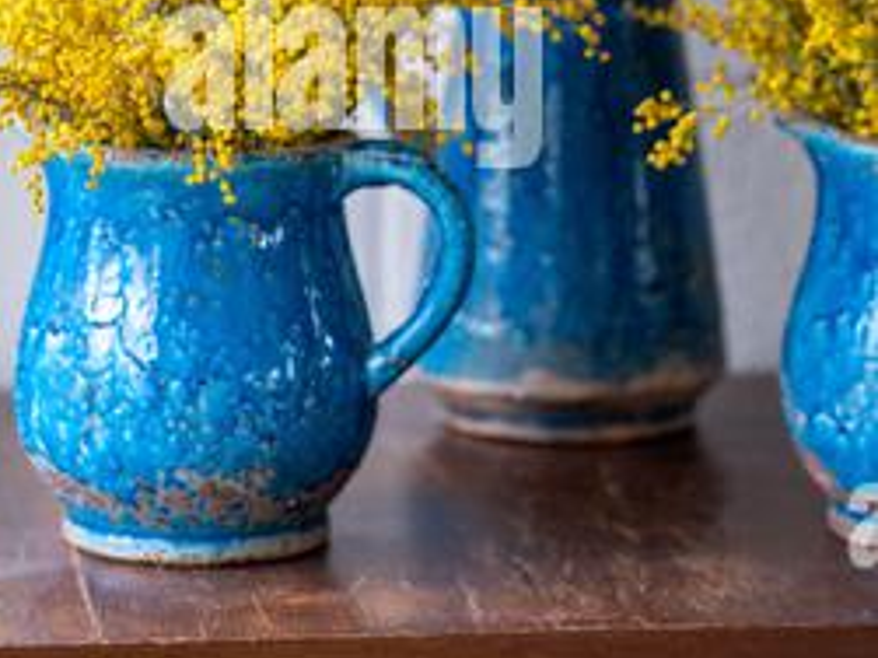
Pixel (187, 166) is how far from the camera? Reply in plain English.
Measured from the camera, pixel (187, 166) is 1.21 meters away.

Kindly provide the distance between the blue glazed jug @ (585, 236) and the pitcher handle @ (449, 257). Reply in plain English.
Straight-line distance, the blue glazed jug @ (585, 236) to the pitcher handle @ (449, 257): 0.13 meters.

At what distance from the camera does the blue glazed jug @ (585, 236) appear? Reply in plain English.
The camera sees the blue glazed jug @ (585, 236) at a depth of 1.37 meters.

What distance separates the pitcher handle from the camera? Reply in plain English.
Relative to the camera, the pitcher handle sits at a depth of 1.25 meters.

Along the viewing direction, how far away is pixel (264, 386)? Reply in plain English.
Pixel (264, 386) lies at roughly 1.21 meters from the camera.

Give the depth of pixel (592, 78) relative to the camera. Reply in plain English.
Pixel (592, 78) is at a depth of 1.38 meters.

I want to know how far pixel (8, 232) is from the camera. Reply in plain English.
Pixel (8, 232) appears at a camera distance of 1.49 meters.

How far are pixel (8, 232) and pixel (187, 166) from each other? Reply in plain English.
The Euclidean distance from pixel (8, 232) to pixel (187, 166) measures 0.29 meters.

